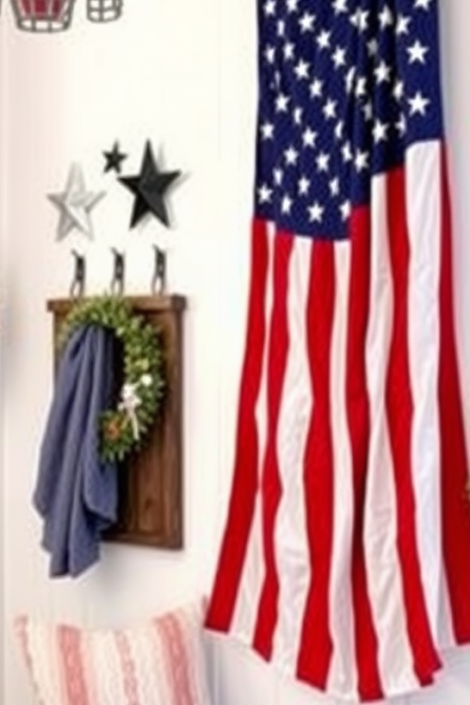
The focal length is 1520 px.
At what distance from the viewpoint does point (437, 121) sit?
328 centimetres

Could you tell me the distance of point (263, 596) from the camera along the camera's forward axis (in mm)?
3580

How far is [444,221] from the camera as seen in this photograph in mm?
3270

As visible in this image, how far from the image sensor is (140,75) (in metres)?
3.96

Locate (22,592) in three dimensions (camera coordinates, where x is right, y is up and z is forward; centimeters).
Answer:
(-60, -68, 424)

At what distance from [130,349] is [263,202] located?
52 cm

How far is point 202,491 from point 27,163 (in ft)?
3.59

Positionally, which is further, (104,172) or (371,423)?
(104,172)

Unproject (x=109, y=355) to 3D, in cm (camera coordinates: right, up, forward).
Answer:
(-32, -1, 385)

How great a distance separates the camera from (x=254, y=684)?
3663 millimetres

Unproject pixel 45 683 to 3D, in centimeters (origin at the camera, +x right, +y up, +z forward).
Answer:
(-46, -80, 359)

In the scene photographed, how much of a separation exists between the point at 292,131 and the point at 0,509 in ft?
4.75

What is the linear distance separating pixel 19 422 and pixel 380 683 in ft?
4.68

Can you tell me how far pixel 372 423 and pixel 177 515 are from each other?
70cm

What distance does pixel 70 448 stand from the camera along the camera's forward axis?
3853 millimetres

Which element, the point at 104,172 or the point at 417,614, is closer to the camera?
the point at 417,614

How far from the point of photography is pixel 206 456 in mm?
3794

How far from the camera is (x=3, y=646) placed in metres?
4.28

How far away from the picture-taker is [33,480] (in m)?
4.22

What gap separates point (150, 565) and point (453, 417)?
3.36ft
